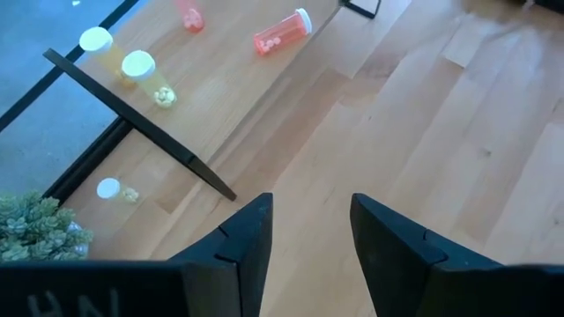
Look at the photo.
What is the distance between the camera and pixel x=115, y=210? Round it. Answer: 0.41 meters
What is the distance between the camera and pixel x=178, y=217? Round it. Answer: 0.41 meters
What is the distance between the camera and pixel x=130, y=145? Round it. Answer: 0.45 meters
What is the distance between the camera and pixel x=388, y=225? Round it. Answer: 0.08 meters
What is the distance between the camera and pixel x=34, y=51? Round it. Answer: 1.48 meters
